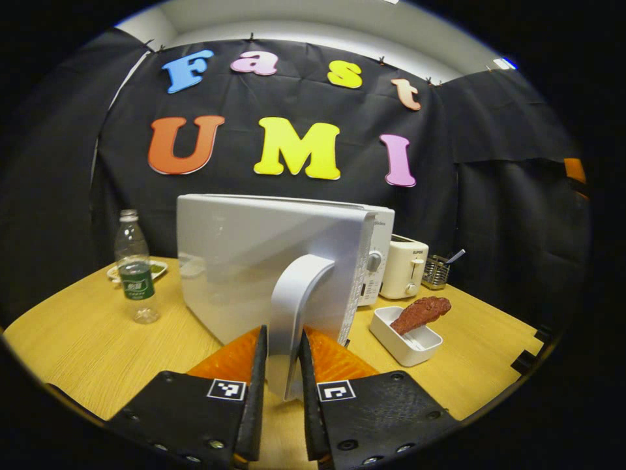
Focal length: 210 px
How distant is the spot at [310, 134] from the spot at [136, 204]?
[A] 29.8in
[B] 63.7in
A
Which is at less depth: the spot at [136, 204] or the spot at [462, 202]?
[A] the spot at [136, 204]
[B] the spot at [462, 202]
A
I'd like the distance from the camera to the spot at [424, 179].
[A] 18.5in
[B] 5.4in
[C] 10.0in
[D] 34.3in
D
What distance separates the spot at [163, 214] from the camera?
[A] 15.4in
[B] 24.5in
B
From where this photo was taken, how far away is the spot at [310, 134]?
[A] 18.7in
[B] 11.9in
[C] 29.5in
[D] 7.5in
C
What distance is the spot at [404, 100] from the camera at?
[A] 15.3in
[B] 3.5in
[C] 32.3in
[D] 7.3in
C
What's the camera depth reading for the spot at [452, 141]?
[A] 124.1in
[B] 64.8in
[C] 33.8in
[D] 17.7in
C
